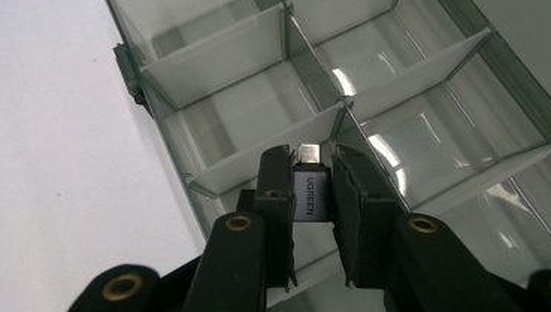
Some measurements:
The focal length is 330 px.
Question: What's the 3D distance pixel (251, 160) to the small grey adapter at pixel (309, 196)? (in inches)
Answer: about 1.6 in

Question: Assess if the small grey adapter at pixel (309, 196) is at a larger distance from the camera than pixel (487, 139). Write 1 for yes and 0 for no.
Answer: 0

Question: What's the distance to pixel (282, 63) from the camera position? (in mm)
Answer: about 166 mm

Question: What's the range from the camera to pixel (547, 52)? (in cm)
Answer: about 15.8 cm

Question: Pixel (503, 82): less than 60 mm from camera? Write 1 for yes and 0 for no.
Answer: 0

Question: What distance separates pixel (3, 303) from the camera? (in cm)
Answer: about 14.9 cm

